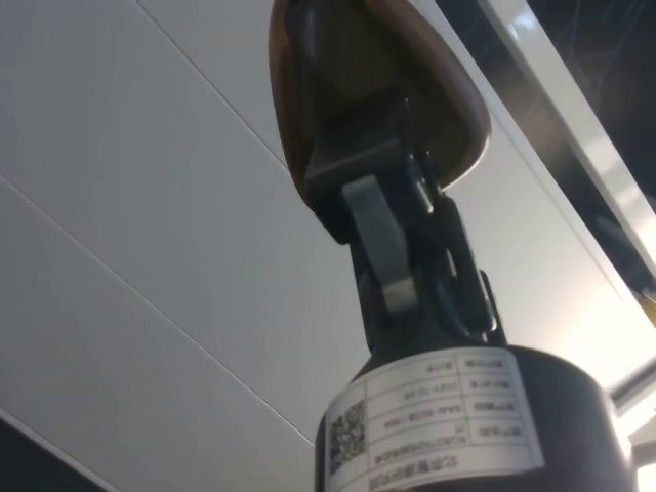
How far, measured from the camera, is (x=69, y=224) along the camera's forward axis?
4.047 ft

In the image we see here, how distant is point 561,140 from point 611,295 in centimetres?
98.3

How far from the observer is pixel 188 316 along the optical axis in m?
1.329

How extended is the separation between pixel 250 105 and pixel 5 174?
479 millimetres

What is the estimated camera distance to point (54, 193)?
1210 mm

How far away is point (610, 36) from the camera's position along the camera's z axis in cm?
223.6

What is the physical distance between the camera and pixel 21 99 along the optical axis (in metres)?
1.147

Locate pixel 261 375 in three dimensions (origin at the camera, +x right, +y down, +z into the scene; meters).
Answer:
(-0.153, 0.266, 1.399)

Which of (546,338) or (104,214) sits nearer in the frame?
(104,214)

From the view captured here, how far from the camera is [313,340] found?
1386mm

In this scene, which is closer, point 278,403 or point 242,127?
point 242,127

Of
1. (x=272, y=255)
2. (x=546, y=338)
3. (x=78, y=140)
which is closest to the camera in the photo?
(x=78, y=140)

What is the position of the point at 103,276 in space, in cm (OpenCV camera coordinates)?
(-46.2, 3.9, 127.7)

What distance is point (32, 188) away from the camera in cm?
120.1

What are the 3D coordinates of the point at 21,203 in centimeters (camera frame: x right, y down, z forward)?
(-59.3, -10.3, 120.7)

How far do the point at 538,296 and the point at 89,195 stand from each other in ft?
3.293

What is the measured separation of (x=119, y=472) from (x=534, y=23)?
1.704 m

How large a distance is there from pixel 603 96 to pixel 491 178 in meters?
1.170

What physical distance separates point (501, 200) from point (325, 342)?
0.513 m

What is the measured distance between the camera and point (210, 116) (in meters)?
1.202

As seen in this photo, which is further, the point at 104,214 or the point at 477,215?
the point at 477,215

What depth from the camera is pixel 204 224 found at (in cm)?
126.9

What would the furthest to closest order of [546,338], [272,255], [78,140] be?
[546,338] → [272,255] → [78,140]
